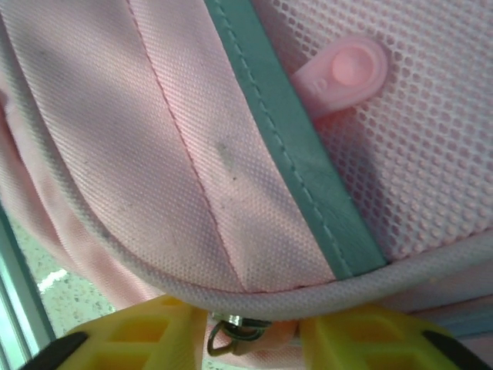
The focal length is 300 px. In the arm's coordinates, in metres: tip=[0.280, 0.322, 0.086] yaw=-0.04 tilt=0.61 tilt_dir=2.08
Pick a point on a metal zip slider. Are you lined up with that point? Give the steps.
Metal zip slider: at (235, 331)
Spot straight below the gripper: (252, 300)
Offset right in the picture ~ 0.001 m
Offset up in the picture ~ -0.003 m
Picture right, in the arm's axes = (cos(yaw), sin(yaw)) = (cos(-0.04), sin(-0.04)) = (0.999, -0.040)
Picture up, in the arm's axes = (-sin(yaw), cos(yaw)) = (0.040, 0.999)
Move = offset right * picture right + offset up * picture up = 0.001 * (0.999, -0.040) + (-0.003) * (0.040, 0.999) = (0.001, -0.003) m
New position = tip + move = (0.280, 0.322) + (0.001, -0.003) = (0.281, 0.319) m
Length of the move = sqrt(0.001**2 + (-0.003)**2) = 0.003 m
Lined up (within 0.02 m)? 0.003 < 0.02, so yes
